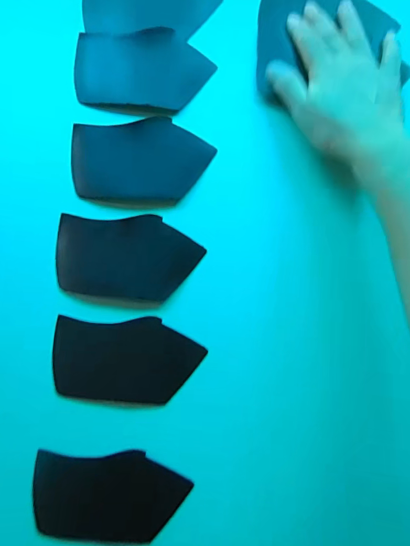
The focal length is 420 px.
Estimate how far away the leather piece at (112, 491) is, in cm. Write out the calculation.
Endpoints: (32, 489), (192, 489)
Actual span ~ 13.8 cm
Span in the image = 192 - 32 = 160 px
Depth = focal length * actual span / span in the image = 420 * 13.8 / 160 = 36.2 cm
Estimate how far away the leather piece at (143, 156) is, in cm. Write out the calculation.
Endpoints: (71, 151), (216, 151)
Actual span ~ 13.7 cm
Span in the image = 216 - 71 = 145 px
Depth = focal length * actual span / span in the image = 420 * 13.7 / 145 = 39.7 cm
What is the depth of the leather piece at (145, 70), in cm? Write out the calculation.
Endpoints: (75, 57), (216, 69)
Actual span ~ 13.6 cm
Span in the image = sqrt((216 - 75)**2 + (69 - 57)**2) = 142 px
Depth = focal length * actual span / span in the image = 420 * 13.6 / 142 = 40.2 cm
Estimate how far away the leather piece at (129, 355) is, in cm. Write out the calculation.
Endpoints: (52, 351), (207, 353)
Actual span ~ 13.8 cm
Span in the image = sqrt((207 - 52)**2 + (353 - 351)**2) = 155 px
Depth = focal length * actual span / span in the image = 420 * 13.8 / 155 = 37.4 cm
